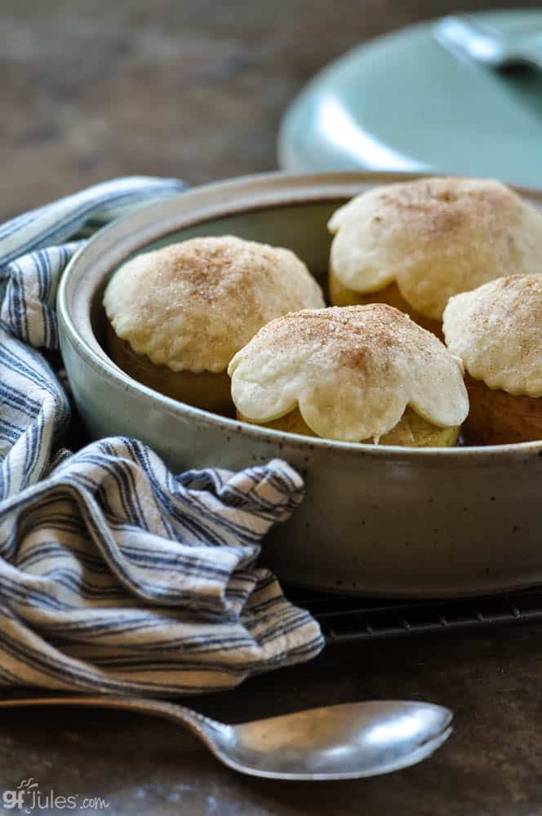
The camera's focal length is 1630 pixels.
Q1. How far into the scene is the golden brown pastry crust seen at [348, 372], counting from the camera?
A1. Approx. 58.6 cm.

Q2. Tell me: the surface at [326, 696] or the surface at [322, 227], which is nearer the camera?
A2. The surface at [326, 696].

Q3. What is the distance between the camera and the surface at [243, 682]?
A3. Approx. 56.9 cm.

Q4. Less than 40 cm from the camera: is that where the surface at [402, 355] is? Yes or no?
A4. No.

